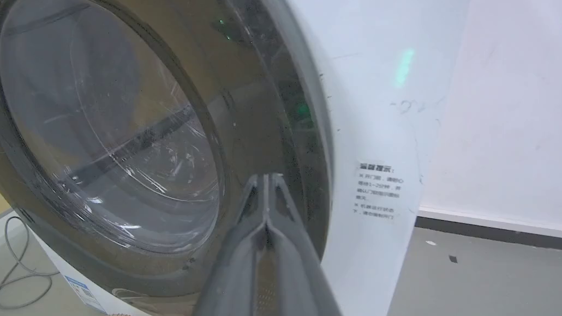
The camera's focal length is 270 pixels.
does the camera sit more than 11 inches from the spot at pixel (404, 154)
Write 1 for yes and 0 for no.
0
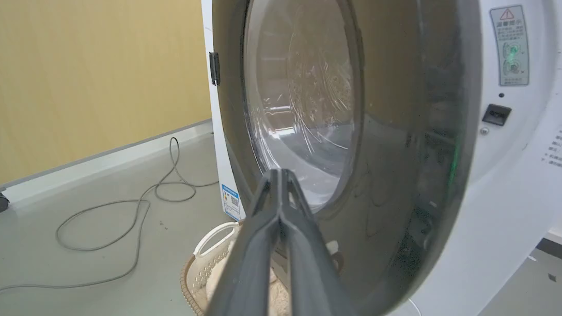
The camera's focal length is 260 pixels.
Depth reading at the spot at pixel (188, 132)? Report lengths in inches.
49.1 inches from the camera.
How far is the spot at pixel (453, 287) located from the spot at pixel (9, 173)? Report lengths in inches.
Around 49.2 inches.
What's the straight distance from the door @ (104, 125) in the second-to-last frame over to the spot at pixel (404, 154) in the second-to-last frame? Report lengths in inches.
Straight line: 13.1 inches.
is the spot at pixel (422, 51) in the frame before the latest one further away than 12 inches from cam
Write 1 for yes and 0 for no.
0
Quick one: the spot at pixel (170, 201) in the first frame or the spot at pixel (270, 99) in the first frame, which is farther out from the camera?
Probably the spot at pixel (170, 201) in the first frame.
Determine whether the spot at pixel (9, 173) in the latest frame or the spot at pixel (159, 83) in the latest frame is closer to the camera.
The closer one is the spot at pixel (9, 173) in the latest frame.
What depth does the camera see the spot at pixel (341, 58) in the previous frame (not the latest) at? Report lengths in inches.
The depth is 6.5 inches.
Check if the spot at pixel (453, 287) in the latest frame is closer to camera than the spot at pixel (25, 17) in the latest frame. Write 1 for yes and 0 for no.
1
